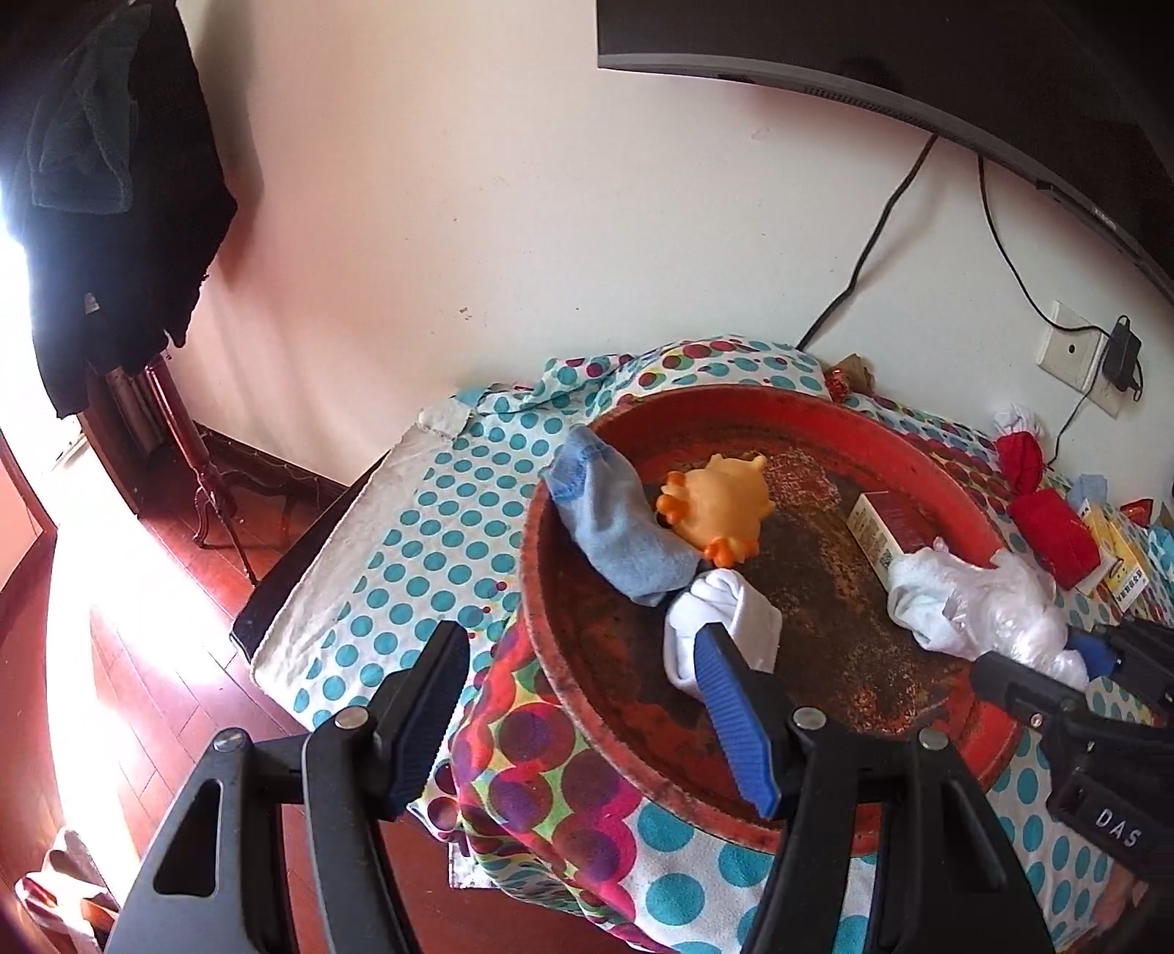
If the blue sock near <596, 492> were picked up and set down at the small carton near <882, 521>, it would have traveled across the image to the right.
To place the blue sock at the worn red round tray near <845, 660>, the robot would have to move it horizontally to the right in the image.
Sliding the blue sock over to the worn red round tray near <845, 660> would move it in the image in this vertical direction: down.
